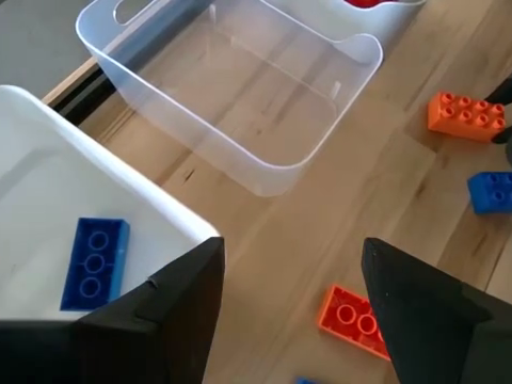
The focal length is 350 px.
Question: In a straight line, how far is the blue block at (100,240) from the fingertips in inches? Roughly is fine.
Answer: 7 in

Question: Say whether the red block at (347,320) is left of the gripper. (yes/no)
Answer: no

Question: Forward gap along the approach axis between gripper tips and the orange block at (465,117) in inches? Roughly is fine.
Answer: 9 in

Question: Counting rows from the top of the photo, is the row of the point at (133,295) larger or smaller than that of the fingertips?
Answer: larger

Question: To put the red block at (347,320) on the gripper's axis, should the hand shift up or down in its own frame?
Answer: down

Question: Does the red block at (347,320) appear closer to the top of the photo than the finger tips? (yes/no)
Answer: no

